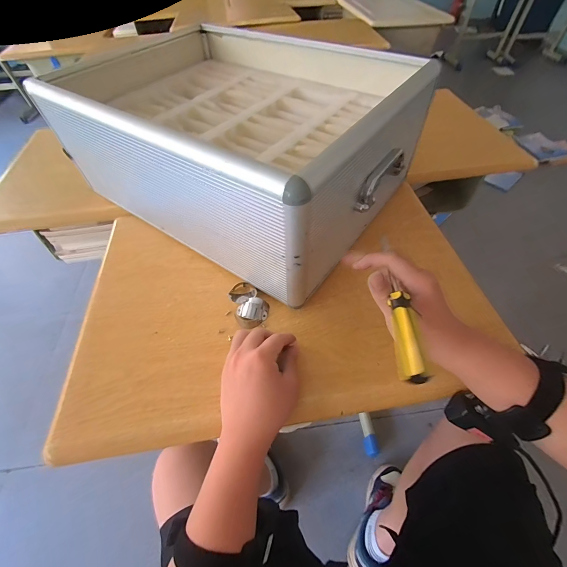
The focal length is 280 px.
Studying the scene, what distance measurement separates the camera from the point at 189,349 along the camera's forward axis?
377 millimetres

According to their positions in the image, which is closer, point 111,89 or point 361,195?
point 361,195

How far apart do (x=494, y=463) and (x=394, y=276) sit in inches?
19.45

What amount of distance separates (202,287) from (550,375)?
42.0 cm

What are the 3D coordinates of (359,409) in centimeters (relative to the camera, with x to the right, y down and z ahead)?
(9.0, 14.9, 33.4)

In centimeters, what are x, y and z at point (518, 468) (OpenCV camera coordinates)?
(41.0, 32.2, 49.4)

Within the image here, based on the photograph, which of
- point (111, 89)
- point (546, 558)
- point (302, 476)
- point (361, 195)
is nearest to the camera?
point (361, 195)

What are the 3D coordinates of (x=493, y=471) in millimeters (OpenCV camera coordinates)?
(384, 343, 518)

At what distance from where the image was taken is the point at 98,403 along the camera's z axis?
0.331 m

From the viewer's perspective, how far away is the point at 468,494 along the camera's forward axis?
1.751 feet

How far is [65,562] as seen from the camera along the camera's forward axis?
0.784 meters

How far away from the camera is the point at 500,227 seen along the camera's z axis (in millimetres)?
1270

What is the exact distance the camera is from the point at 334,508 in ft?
2.748

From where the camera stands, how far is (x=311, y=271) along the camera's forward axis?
0.347 metres

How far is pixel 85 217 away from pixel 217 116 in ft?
1.054

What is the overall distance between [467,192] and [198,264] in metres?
0.686

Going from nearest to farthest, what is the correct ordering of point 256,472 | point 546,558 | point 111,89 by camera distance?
1. point 256,472
2. point 546,558
3. point 111,89

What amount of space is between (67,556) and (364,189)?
47.46 inches

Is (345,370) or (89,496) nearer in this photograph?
(345,370)

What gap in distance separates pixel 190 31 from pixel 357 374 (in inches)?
29.49

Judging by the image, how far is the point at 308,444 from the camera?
0.909m

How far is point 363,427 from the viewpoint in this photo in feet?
2.985
